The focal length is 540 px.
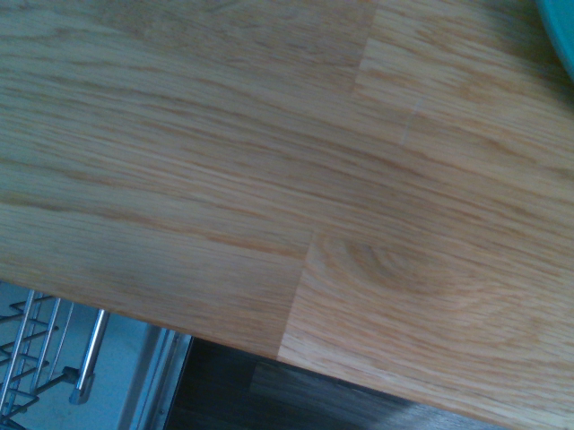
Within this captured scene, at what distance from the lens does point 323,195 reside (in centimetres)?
22.6

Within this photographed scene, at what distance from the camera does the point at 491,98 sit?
227 millimetres

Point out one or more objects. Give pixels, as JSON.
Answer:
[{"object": "rack", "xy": [36, 349]}]

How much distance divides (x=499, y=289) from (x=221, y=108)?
137 millimetres

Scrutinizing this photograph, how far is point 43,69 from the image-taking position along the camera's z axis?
8.91 inches

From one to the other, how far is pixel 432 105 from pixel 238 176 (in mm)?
86

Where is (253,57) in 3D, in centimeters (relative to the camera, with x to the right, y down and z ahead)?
(-1.4, -6.4, 22.7)

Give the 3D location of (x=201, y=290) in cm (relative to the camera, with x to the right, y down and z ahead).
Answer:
(-3.6, 3.3, 22.4)

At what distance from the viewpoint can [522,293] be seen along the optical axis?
226mm

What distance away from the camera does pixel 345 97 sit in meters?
0.23

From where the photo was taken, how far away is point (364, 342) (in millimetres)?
225

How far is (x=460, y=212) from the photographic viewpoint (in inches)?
8.90

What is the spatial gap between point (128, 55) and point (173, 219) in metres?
0.07

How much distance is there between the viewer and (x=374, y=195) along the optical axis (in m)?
0.23

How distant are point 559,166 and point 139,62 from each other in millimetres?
179
